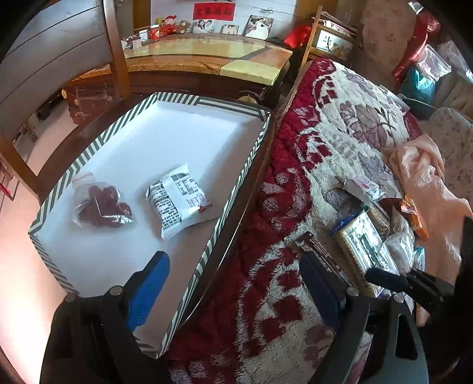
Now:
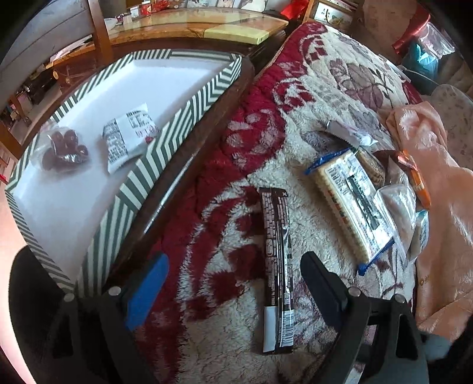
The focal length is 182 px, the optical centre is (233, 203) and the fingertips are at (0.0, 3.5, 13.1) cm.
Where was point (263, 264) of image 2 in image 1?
[300, 309]
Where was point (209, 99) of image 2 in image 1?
[249, 166]
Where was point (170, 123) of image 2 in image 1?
[228, 201]
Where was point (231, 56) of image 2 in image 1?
[260, 113]
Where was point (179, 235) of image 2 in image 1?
[231, 291]
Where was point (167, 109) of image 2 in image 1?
[206, 170]
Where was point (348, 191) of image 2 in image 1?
[361, 247]
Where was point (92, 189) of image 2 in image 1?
[143, 250]
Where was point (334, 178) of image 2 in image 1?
[352, 238]
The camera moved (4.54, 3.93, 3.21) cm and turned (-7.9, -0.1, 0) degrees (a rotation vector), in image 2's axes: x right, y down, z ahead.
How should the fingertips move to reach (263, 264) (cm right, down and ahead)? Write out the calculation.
In image 1: (300, 309)
Lens distortion: too large to triangulate
Estimated depth ~ 14.1 cm
Right of the camera ~ 2.4 cm
Down from the camera ~ 5.0 cm
Offset = (right, down, depth) - fingertips = (2.4, 5.0, 14.1) - (0.0, 3.5, 13.1) = (2.4, 1.5, 1.0) cm
Is that point where the fingertips would close? maybe
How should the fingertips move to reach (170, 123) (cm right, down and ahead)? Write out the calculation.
In image 1: (228, 201)
Lens distortion: too large to triangulate
Estimated depth ~ 12.7 cm
Right of the camera ~ -5.0 cm
Down from the camera ~ -6.3 cm
Offset = (right, down, depth) - fingertips = (-5.0, -6.3, 12.7) - (0.0, 3.5, 13.1) = (-5.0, -9.8, -0.4) cm
Is that point where the fingertips would close? no
